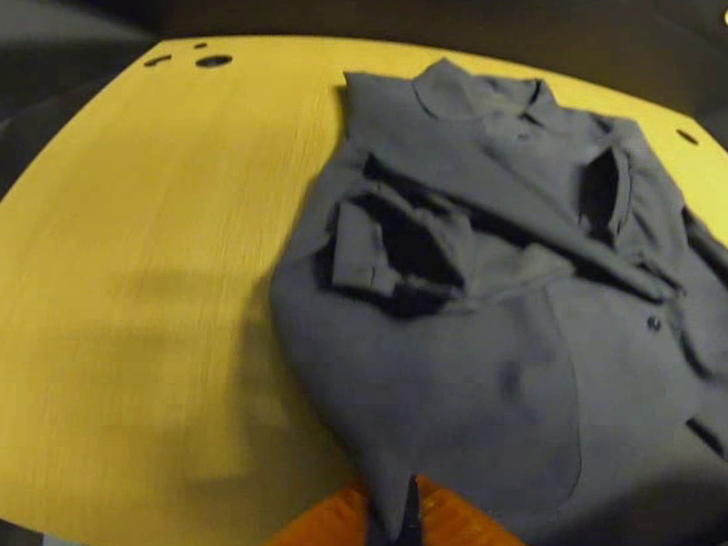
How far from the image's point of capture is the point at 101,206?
32.0 centimetres

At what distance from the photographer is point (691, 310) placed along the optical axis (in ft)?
0.893

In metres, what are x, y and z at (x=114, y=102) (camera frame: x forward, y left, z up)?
(0.445, 0.329, 0.256)

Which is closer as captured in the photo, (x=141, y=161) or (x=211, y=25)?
(x=141, y=161)

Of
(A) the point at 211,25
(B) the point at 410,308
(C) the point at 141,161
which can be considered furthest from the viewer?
(A) the point at 211,25

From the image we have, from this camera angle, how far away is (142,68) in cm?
51.8

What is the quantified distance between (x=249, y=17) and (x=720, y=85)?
908mm

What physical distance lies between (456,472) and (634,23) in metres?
0.778

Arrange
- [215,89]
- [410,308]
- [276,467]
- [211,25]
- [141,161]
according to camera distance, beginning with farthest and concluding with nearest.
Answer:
[211,25] → [215,89] → [141,161] → [410,308] → [276,467]

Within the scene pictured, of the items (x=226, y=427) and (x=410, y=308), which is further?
(x=410, y=308)

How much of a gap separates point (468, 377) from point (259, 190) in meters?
0.241

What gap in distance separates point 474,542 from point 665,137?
0.774 metres

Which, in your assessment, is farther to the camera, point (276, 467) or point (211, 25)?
point (211, 25)

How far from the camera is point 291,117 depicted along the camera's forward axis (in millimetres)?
432

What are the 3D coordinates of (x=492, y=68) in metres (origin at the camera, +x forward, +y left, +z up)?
(0.606, -0.204, 0.390)

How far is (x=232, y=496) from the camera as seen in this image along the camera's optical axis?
0.602 ft

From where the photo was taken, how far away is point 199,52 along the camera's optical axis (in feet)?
1.816

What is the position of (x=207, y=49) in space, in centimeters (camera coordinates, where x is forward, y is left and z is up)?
(56.3, 25.7, 40.9)

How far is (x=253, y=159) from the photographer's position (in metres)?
0.376

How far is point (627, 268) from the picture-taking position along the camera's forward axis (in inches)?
11.16

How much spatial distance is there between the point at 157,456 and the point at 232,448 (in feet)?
0.148

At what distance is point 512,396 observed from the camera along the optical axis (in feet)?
0.702

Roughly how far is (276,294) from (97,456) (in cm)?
15.8
